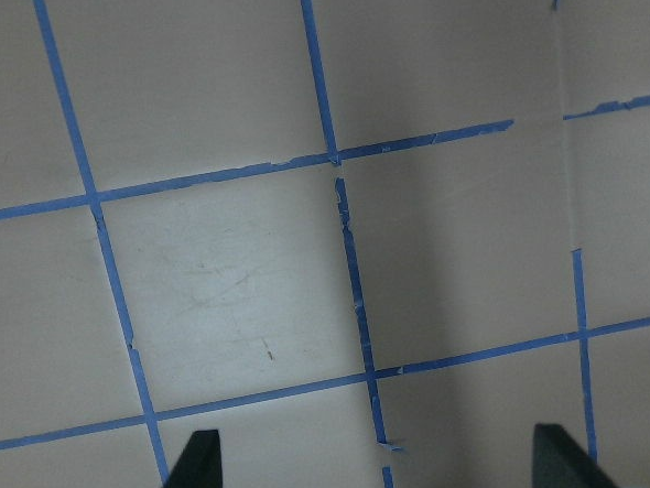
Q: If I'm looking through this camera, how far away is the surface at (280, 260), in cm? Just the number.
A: 52.7
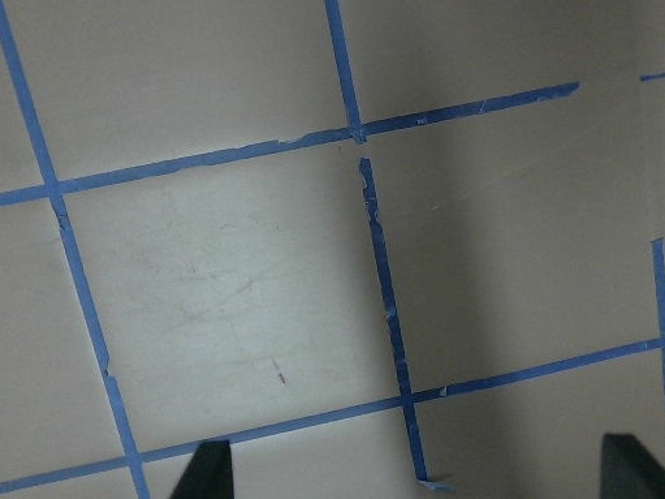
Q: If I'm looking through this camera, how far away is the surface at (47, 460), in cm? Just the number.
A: 52.9
